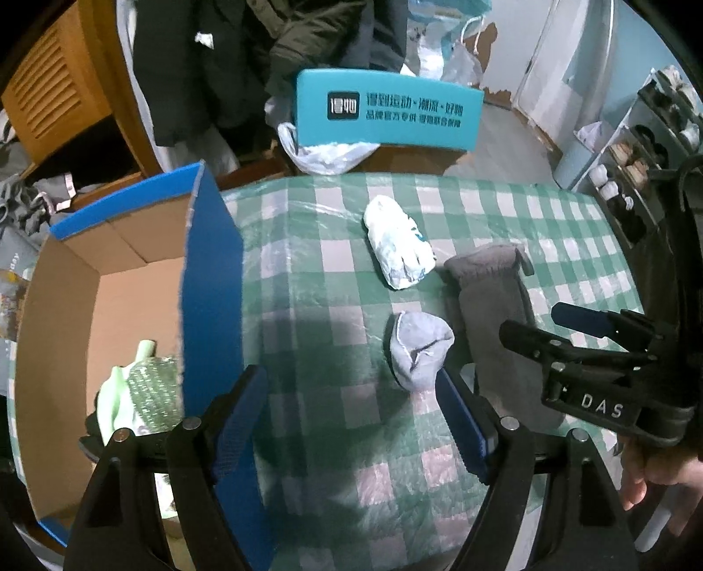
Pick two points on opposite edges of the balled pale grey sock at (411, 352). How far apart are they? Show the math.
True span ~ 6.3 cm
Edges: (398, 384), (429, 313)
Span in the image = sqrt((429 - 398)**2 + (384 - 313)**2) = 77 px
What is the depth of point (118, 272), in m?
0.239
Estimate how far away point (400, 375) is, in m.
0.205
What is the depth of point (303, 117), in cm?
35.7
